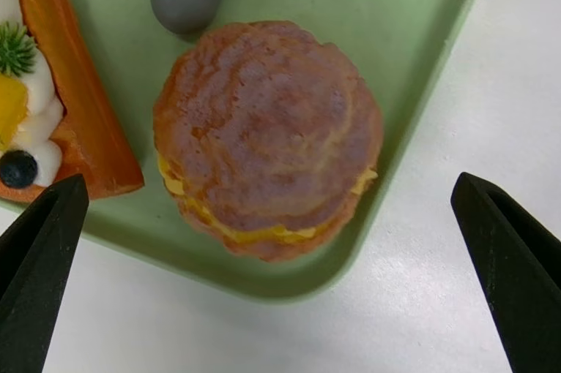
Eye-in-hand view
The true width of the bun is 7 cm.
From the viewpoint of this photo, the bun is 13 cm away.
